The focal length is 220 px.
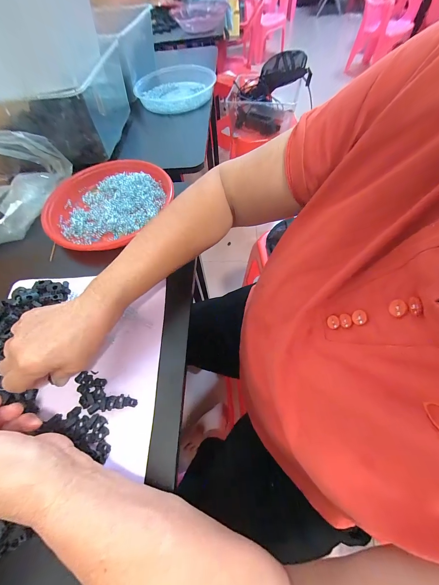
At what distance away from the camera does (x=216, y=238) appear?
0.322 m

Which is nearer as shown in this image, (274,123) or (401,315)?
(401,315)

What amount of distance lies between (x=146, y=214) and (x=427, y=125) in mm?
383

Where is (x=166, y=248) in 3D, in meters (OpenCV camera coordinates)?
(-0.066, -0.055, 0.275)

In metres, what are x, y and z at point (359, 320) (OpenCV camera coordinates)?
(0.116, 0.023, 0.187)

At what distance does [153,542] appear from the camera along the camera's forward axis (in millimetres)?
168

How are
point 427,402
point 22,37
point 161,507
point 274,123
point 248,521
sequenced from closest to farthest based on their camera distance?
point 427,402 < point 161,507 < point 248,521 < point 22,37 < point 274,123

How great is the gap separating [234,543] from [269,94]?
1415 millimetres

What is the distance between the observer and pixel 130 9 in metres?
0.723

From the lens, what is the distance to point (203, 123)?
704 millimetres

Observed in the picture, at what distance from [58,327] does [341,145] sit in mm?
320

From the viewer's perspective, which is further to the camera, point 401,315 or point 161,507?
point 161,507

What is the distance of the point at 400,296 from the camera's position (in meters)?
0.161

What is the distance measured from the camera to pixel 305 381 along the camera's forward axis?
0.677 ft

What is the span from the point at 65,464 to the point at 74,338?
10.7cm

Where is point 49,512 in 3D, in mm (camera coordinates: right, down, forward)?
(-124, 160, 163)

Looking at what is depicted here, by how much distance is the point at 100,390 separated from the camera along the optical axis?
272mm

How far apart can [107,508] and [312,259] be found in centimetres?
27.2

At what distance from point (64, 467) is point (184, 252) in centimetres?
24.2

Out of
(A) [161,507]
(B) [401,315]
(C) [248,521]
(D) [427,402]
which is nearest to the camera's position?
(D) [427,402]

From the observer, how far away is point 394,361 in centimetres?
15.9

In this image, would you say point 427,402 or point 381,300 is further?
point 381,300

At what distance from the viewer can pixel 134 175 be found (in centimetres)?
43.8
